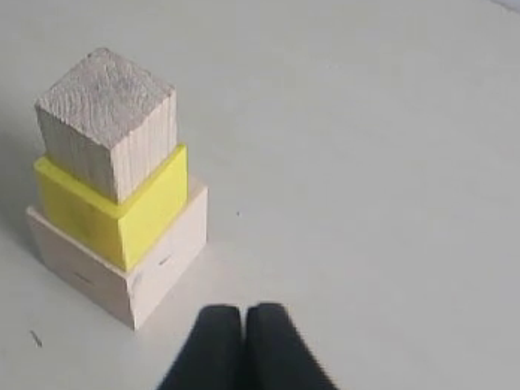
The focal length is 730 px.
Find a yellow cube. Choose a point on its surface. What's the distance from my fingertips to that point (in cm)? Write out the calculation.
Where the fingertips would meet: at (243, 361), depth: about 12.0 cm
Yellow cube: at (118, 232), depth: about 38.7 cm
Ahead = object depth - fingertip depth = 38.7 - 12.0 = 26.7 cm
Right of the fingertips: about -6.2 cm
Down from the fingertips: about 0.7 cm
Distance = sqrt(ahead^2 + right^2 + down^2) = sqrt(26.7^2 + (-6.2)^2 + 0.7^2) = 27.4 cm
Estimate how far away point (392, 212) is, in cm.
55.2
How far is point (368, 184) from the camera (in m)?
0.57
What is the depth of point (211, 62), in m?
0.63
